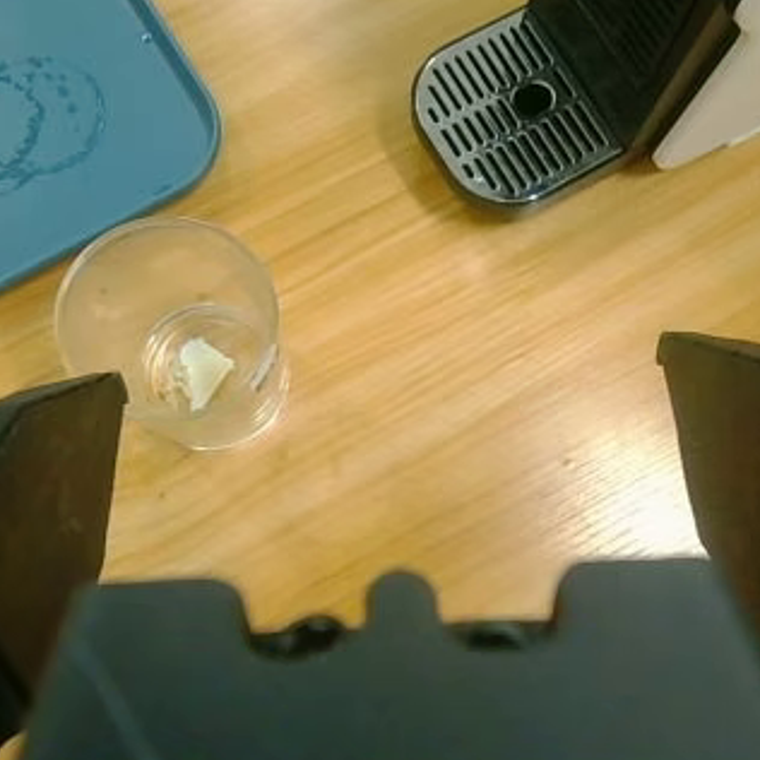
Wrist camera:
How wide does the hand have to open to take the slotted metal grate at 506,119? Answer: 7.4cm.
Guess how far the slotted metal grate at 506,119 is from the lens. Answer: 31.9cm.
